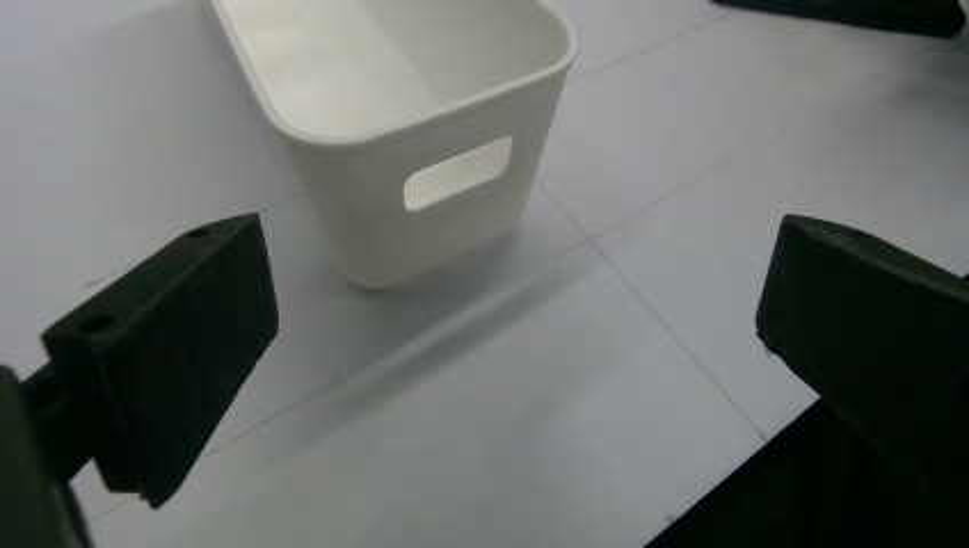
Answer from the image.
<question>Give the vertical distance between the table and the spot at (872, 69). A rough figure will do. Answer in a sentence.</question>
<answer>Relative to the table, the height of the spot at (872, 69) is 0 inches.</answer>
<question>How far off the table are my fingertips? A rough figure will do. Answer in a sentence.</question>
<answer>To bring its tips level with the table, the hand must descend 4 inches.</answer>
